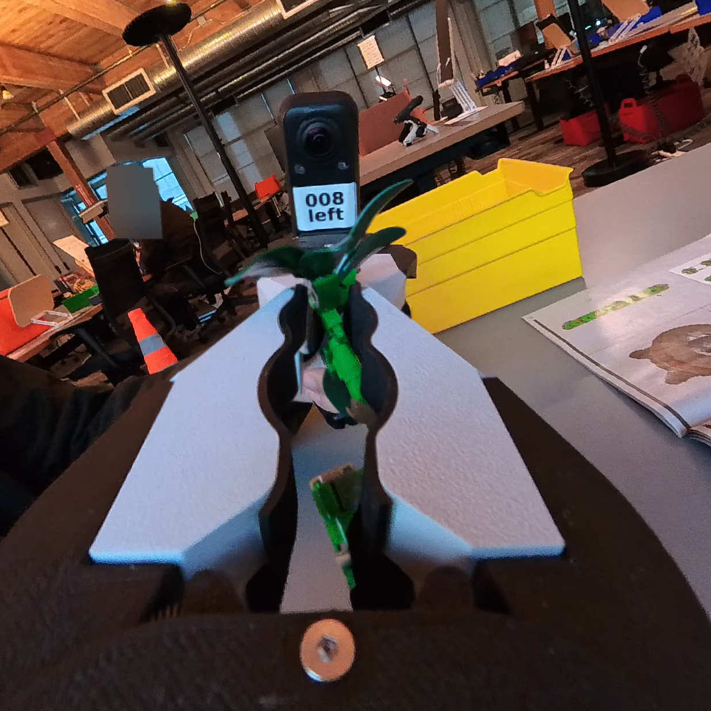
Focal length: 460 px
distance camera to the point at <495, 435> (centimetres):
8.4
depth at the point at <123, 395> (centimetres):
39.6
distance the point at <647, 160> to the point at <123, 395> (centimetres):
336.7
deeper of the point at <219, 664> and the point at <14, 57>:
point at <14, 57>
